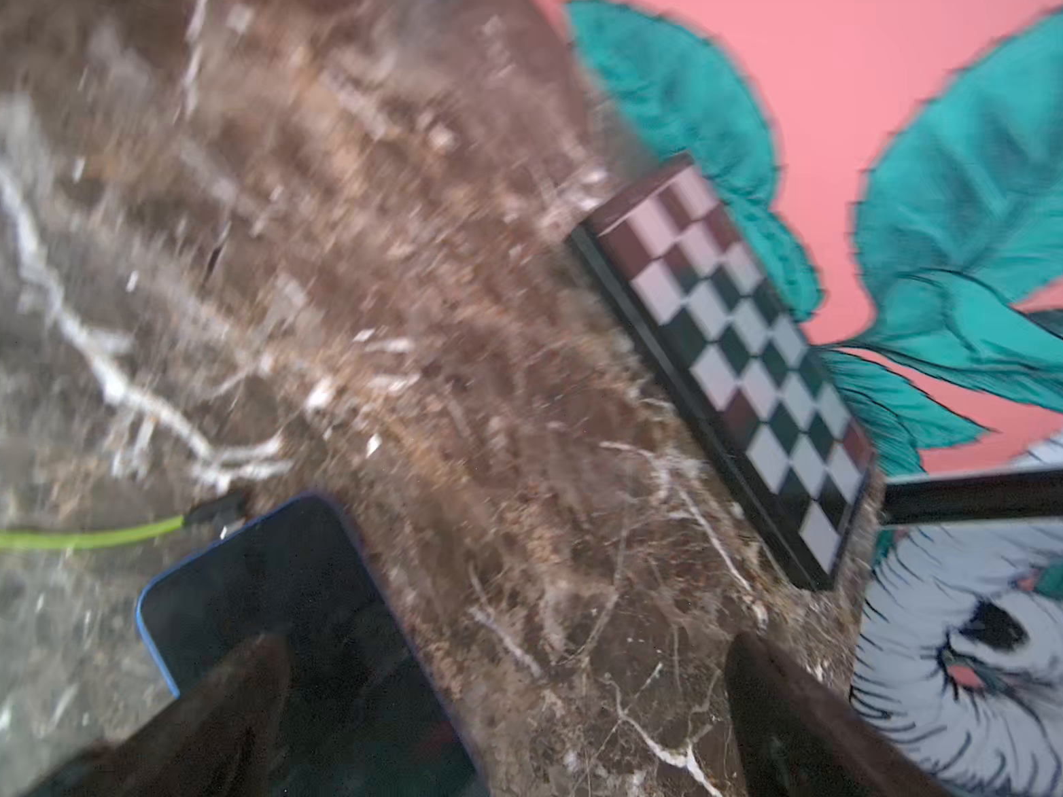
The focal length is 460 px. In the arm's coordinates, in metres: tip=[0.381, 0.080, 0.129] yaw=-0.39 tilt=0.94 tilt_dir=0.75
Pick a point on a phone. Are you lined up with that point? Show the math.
Phone: at (368, 733)
Where the gripper would land if it went straight down: (369, 624)
Error right in the image ≈ 0.004 m
Error up in the image ≈ -0.036 m
Image right, in the arm's axes = (cos(yaw), sin(yaw)) = (cos(-0.39), sin(-0.39)) = (0.925, -0.380)
Image up, in the arm's axes = (-sin(yaw), cos(yaw)) = (0.380, 0.925)
Move = error right · image right + error up · image up = 0.004 · (0.925, -0.380) + (-0.036) · (0.380, 0.925) = (-0.010, -0.035) m
New position = tip + move = (0.381, 0.080) + (-0.010, -0.035) = (0.371, 0.045) m
Distance to move = √((-0.010)² + (-0.035)²) = 0.036 m
Lined up (within 0.02 m)? 0.036 ≥ 0.02, so no
